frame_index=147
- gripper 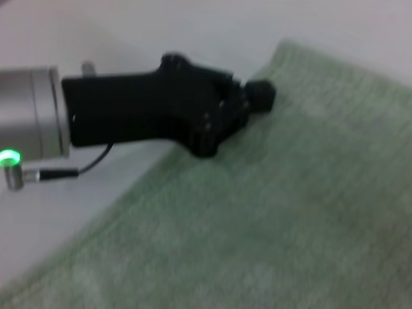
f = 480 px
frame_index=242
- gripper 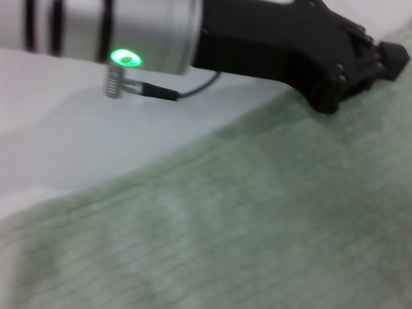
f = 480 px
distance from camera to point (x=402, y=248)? about 261mm
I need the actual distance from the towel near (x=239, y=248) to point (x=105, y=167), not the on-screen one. about 115mm
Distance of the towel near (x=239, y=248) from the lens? about 279mm
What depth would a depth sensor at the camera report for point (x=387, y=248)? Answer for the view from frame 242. about 262mm
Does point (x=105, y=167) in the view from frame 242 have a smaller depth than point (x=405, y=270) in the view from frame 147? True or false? false
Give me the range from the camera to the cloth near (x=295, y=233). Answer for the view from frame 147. about 291mm
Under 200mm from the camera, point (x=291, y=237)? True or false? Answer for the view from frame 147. false
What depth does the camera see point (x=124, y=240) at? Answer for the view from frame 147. about 329mm
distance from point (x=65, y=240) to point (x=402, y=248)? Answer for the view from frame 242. about 199mm
